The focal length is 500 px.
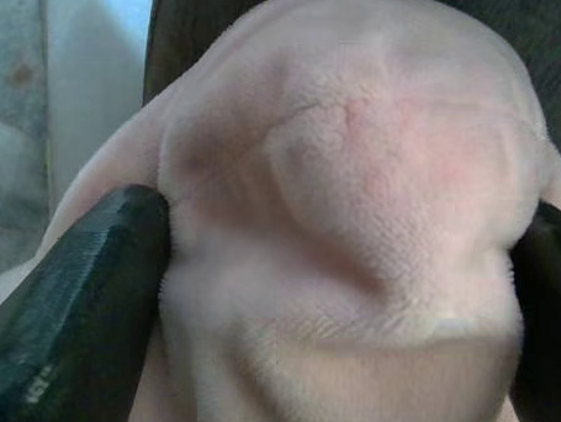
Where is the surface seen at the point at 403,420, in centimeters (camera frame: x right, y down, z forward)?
(1.6, 2.8, 6.8)

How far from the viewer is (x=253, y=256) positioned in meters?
0.08

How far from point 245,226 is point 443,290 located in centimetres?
3.1

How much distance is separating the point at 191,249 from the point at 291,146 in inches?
1.26

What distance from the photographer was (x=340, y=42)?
6.9 centimetres

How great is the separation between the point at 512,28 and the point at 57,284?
0.10 metres

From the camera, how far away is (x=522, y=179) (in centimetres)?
7.1

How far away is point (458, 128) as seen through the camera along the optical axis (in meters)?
0.07

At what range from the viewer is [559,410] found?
0.07m

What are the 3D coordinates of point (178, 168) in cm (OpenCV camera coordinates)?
(-1.8, -0.8, 8.8)

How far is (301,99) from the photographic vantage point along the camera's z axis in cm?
6.6

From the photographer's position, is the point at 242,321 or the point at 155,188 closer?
the point at 242,321

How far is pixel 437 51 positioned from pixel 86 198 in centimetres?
7.5

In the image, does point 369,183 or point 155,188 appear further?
point 155,188

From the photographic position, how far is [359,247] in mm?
62

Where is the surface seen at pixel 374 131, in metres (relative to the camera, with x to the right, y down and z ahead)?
(0.012, -0.010, 0.062)

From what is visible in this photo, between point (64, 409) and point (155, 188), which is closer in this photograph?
point (64, 409)

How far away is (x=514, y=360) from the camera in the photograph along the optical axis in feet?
0.24

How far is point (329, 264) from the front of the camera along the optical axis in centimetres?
6.6

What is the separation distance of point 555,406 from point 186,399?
2.13 inches
